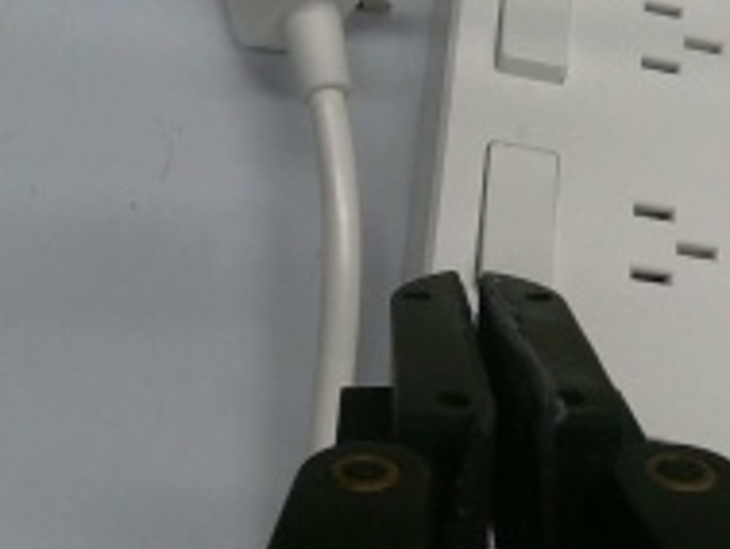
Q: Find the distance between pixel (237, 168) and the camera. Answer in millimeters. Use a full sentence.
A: Seen from the camera, pixel (237, 168) lies at a depth of 176 millimeters.
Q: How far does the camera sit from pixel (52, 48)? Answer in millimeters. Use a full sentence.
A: From the lens, pixel (52, 48) is about 179 millimeters away.
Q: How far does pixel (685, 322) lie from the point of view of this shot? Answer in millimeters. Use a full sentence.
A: The depth of pixel (685, 322) is 152 millimeters.
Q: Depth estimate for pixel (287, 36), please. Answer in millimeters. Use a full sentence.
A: Pixel (287, 36) lies at roughly 166 millimeters from the camera.
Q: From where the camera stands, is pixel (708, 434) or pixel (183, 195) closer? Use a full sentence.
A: Between pixel (183, 195) and pixel (708, 434), the nearer to the camera turns out to be pixel (708, 434).
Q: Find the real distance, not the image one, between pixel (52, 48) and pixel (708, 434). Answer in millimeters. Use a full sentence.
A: The estimated distance from pixel (708, 434) to pixel (52, 48) is 150 millimeters.
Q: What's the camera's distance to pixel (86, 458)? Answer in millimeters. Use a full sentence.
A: The camera is separated from pixel (86, 458) by 157 millimeters.
